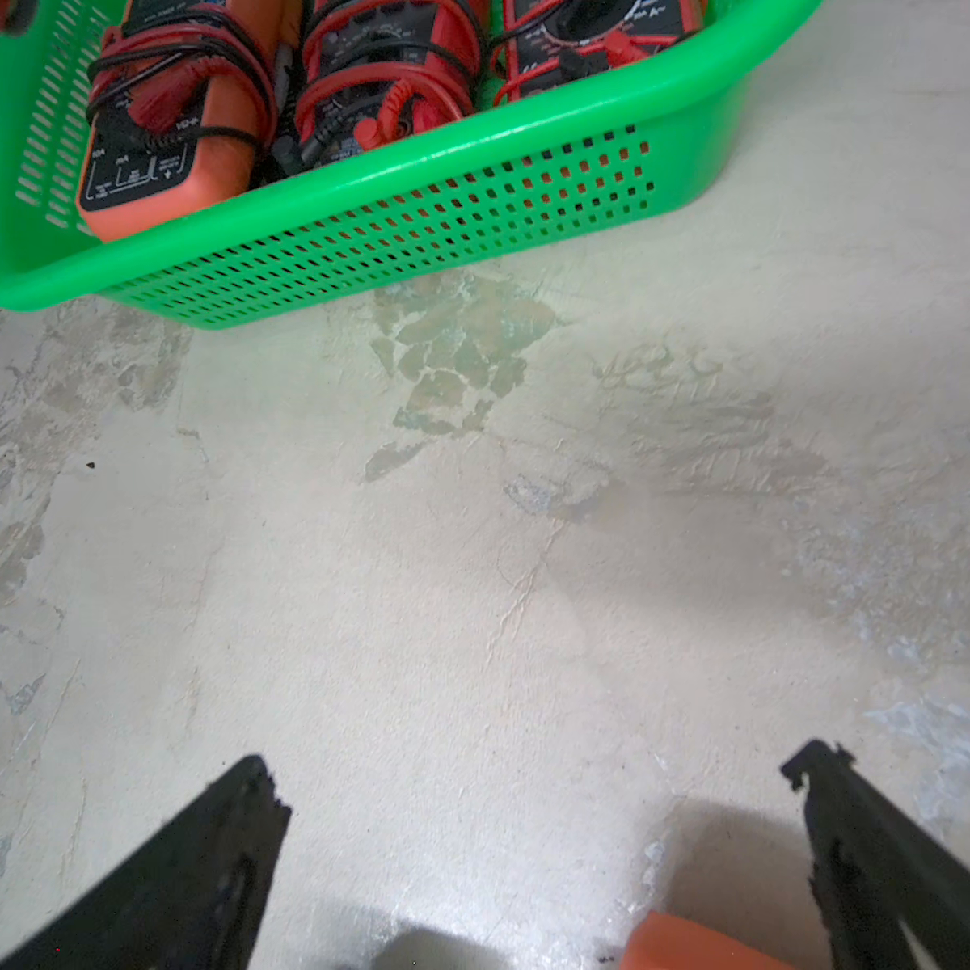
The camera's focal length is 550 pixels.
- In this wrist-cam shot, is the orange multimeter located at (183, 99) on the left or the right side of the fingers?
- left
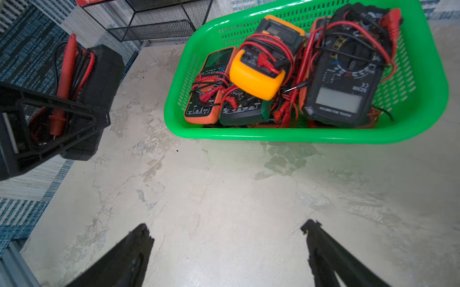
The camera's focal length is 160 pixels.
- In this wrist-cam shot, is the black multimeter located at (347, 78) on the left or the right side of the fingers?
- right
